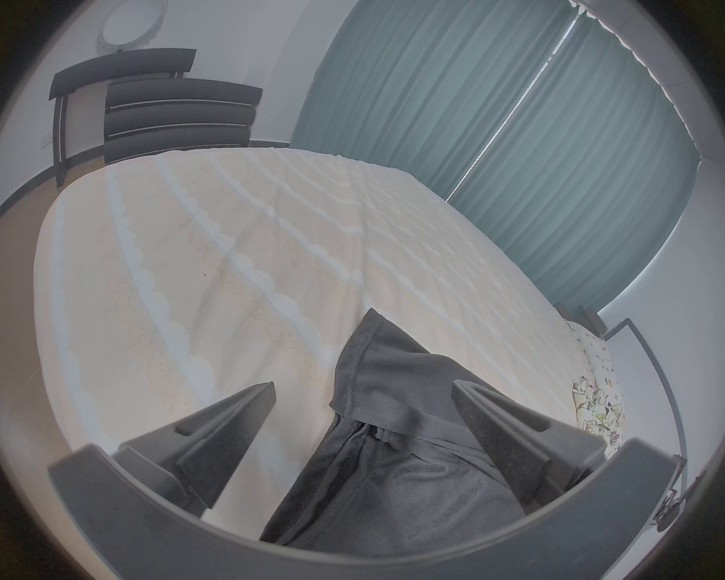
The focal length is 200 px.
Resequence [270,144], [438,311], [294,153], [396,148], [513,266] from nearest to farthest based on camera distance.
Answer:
[438,311]
[294,153]
[513,266]
[396,148]
[270,144]

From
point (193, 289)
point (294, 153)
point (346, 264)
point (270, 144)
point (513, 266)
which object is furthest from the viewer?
point (270, 144)

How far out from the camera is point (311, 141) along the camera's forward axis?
5.453ft

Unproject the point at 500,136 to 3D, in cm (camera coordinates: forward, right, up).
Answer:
(96.1, 97.0, 107.4)

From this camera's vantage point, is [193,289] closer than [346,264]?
Yes

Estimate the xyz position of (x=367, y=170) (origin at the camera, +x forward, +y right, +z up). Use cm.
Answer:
(60.8, 1.9, 40.6)

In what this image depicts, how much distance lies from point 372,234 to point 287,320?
0.670ft

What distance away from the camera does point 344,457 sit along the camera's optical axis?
3.40 inches

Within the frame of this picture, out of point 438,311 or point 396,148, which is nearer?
point 438,311

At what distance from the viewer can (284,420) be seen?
0.098 meters

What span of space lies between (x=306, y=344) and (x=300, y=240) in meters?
0.123

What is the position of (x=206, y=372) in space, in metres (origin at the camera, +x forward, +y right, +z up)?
(0.091, -0.091, -0.049)

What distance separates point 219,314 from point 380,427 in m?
0.131

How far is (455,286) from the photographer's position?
0.321 metres

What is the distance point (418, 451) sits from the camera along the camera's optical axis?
106mm

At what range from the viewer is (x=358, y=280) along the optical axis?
0.205 meters

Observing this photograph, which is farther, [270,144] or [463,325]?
[270,144]

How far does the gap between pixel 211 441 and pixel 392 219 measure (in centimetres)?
40.8

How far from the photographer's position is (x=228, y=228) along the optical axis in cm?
16.9

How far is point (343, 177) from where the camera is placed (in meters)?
0.432

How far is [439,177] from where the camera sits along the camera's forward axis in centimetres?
131.4

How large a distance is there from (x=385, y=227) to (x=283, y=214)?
18.2cm

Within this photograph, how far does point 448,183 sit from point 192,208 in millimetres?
1590
